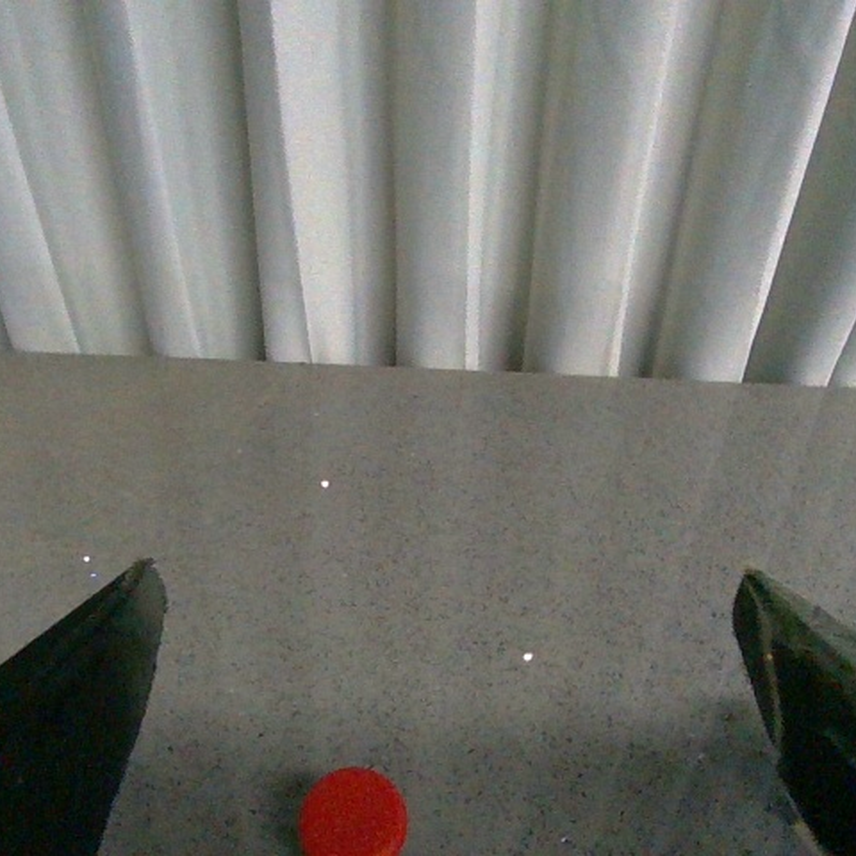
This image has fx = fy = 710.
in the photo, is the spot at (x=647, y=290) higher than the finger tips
yes
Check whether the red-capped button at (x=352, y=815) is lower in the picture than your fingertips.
yes
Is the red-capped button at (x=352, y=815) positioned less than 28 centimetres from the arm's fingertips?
yes
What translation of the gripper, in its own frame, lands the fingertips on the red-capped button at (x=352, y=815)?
1.8 centimetres left / 16.9 centimetres down / 7.1 centimetres forward
